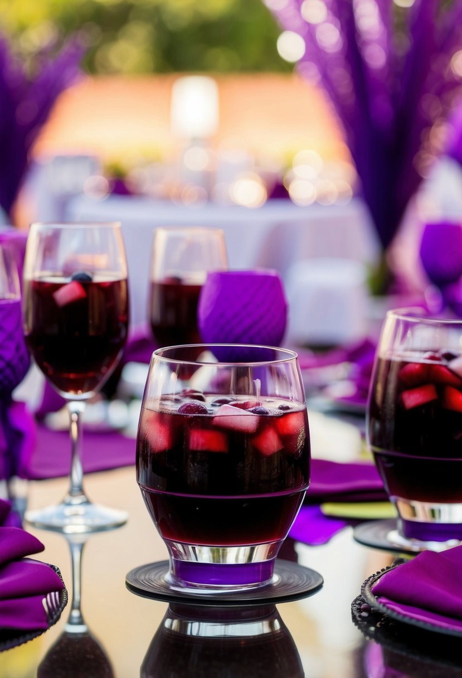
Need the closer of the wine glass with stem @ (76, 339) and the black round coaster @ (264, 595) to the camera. black round coaster
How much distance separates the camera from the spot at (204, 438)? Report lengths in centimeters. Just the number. 80
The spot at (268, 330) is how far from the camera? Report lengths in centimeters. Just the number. 106
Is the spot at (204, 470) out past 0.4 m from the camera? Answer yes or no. Yes.
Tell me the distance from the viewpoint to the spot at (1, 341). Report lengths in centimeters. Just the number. 97
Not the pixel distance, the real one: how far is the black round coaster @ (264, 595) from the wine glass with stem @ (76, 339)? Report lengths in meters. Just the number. 0.28
